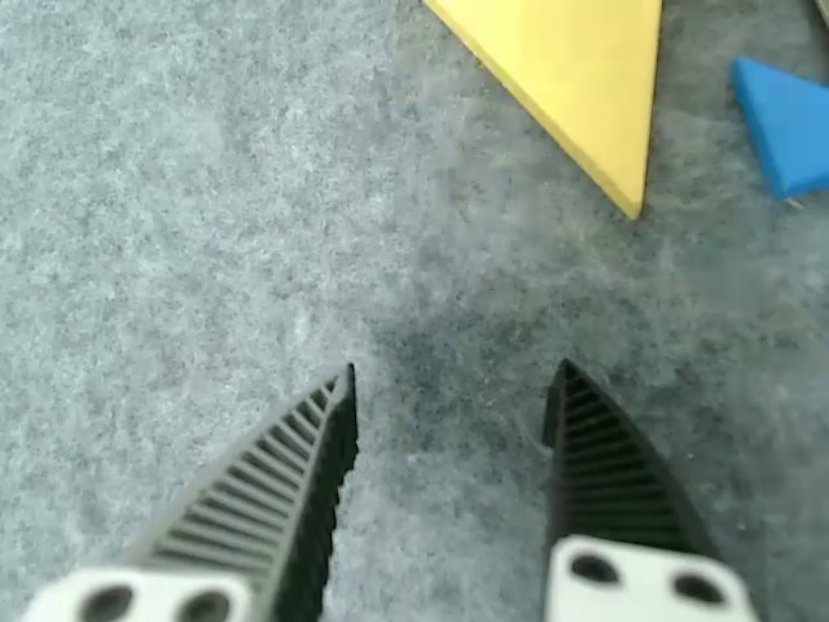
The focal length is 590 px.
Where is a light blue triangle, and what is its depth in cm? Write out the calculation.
Position in the image: (784, 123)
Endpoints: (776, 69), (808, 190)
Span in pixels = sqrt((808 - 776)^2 + (190 - 69)^2) = 125 px
Physical span: about 2.6 cm
Depth = focal length * physical span / span in pixels = 590 * 2.6 / 125 = 12.3 cm
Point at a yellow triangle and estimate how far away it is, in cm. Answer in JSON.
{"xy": [570, 64], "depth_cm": 13.1}
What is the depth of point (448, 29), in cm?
14.6
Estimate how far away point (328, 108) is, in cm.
15.3
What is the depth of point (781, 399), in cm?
11.9
